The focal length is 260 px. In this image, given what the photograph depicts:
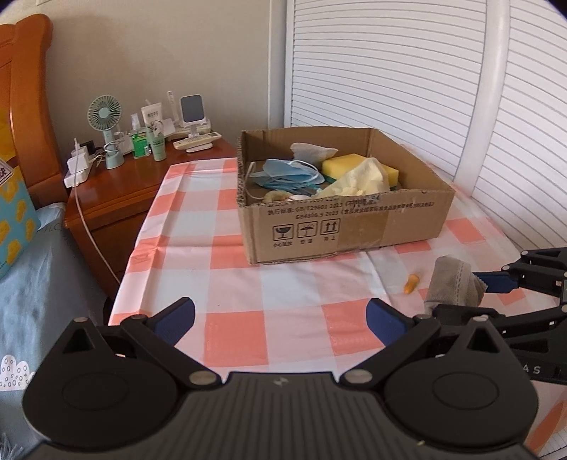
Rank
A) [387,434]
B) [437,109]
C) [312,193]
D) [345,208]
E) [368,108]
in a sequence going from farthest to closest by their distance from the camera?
[368,108]
[437,109]
[312,193]
[345,208]
[387,434]

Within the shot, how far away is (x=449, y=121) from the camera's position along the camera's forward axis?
1.481 feet

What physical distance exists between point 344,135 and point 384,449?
482 millimetres

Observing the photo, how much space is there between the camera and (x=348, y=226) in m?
0.265

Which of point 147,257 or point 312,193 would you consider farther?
point 312,193

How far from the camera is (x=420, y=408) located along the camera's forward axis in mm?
42

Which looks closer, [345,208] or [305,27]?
[345,208]

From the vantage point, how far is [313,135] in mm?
441

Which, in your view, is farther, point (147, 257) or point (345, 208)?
point (147, 257)

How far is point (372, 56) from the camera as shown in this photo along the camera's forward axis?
1.788ft

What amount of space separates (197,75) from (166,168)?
1.413 feet

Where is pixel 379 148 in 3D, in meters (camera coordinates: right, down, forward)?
(0.180, -0.164, 0.435)

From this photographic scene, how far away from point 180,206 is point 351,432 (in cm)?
37.2

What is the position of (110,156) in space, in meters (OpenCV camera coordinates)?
(-0.470, -0.226, 0.597)

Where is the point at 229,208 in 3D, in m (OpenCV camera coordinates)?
(-0.071, -0.042, 0.364)

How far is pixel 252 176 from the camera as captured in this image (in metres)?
0.367

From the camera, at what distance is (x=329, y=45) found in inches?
25.58

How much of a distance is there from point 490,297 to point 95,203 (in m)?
0.722

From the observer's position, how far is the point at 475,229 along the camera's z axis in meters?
0.330

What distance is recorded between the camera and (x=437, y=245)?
1.010 feet

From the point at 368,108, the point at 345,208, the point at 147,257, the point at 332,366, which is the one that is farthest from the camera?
the point at 368,108

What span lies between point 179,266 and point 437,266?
0.259 meters

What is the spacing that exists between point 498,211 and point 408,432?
545 millimetres
